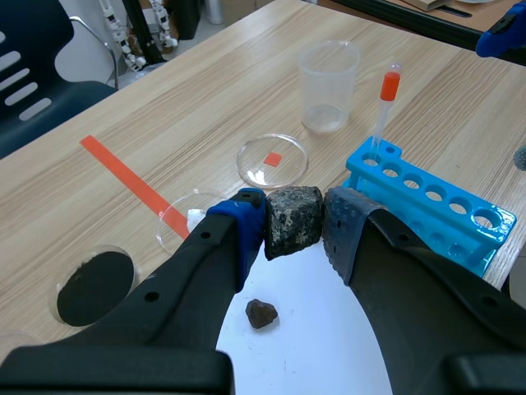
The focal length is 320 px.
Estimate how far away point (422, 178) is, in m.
0.300
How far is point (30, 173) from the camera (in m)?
0.441
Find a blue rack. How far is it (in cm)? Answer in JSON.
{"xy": [464, 228], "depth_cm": 26.9}
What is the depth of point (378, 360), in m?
0.278
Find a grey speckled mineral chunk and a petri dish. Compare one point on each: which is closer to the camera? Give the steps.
Grey speckled mineral chunk: pixel (294, 207), depth ≈ 13.7 cm
Petri dish: pixel (273, 160), depth ≈ 42.5 cm
Comparison: 13.7 < 42.5
Answer: grey speckled mineral chunk
